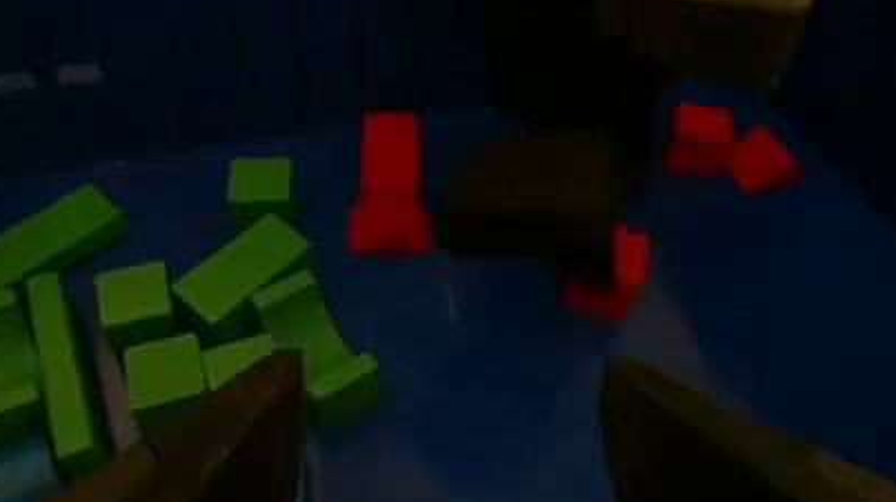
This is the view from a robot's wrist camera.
Q: Which thirds line would the red block located at (765, 169) have to cross the centre of the frame to reach: right or left? Answer in JSON.
A: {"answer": "left"}
Q: Suppose a hand passes sideways just in front of the lens, blocking the red block located at (765, 169) later than the small blue block located at (10, 480). From which side, left or right, did it enter? Answer in JSON.
A: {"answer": "left"}
Q: Panning which way, right or left, would bring the small blue block located at (10, 480) through the centre of the view before it exits? Answer in JSON.
A: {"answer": "left"}
Q: In a depth image where larger numbers mean farther from the camera, which would have the larger value, the small blue block located at (10, 480) or the red block located at (765, 169)? Answer in JSON.
A: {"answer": "the red block"}
Q: If someone said the small blue block located at (10, 480) is farther from the camera than the red block located at (765, 169), would they be wrong or right? Answer in JSON.
A: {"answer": "wrong"}
